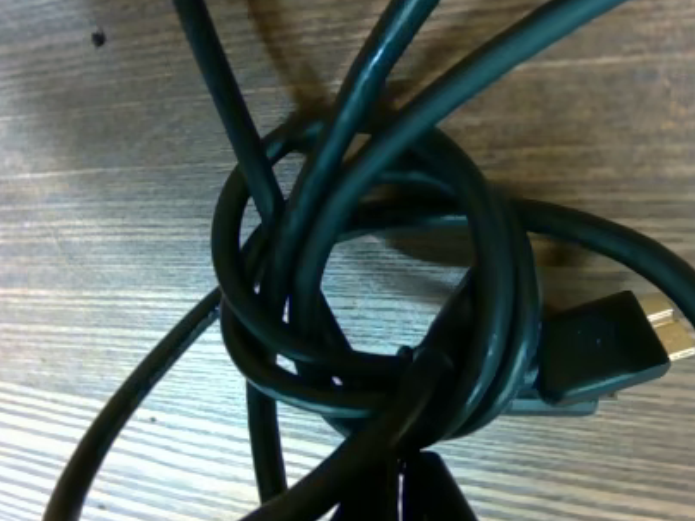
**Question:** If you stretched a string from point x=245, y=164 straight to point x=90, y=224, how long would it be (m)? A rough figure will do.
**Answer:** approx 0.06 m

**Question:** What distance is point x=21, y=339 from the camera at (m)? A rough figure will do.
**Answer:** I'd say 0.19 m.

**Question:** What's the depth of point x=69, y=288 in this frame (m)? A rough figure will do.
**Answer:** Its depth is about 0.17 m.

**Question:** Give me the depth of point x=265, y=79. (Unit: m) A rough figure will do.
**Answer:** Around 0.12 m.

